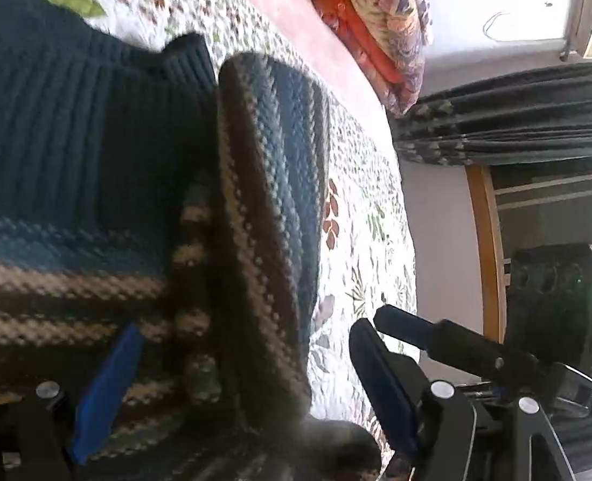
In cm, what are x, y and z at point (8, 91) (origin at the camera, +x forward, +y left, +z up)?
(9.1, 12.1, 6.7)

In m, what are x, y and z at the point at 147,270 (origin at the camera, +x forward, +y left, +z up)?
(0.139, 0.067, -0.014)

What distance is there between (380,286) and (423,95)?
2.57 m

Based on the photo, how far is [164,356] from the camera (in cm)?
13.6

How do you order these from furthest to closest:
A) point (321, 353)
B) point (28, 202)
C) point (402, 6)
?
point (402, 6) > point (321, 353) > point (28, 202)

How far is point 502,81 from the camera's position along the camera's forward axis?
212.8 centimetres

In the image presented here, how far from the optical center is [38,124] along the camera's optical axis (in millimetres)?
104

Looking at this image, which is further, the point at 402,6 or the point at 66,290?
the point at 402,6

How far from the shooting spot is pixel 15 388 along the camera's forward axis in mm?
76

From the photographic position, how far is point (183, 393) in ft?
0.45

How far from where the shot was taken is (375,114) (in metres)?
0.78

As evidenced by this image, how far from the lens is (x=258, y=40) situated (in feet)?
1.05

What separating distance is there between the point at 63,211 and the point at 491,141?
8.860 ft

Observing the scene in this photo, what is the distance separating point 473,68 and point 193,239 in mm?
3068

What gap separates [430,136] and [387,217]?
83.27 inches

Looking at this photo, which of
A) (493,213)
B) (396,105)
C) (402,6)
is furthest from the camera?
(493,213)

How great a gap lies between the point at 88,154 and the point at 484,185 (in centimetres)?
269.5

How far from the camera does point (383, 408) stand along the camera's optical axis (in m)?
0.09

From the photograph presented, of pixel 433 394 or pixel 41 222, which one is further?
pixel 41 222

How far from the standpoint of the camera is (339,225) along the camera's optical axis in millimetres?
416

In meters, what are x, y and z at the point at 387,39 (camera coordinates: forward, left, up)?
(0.654, -0.233, 0.465)

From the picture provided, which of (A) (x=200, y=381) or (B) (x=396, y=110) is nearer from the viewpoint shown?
(A) (x=200, y=381)

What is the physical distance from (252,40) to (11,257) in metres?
0.32
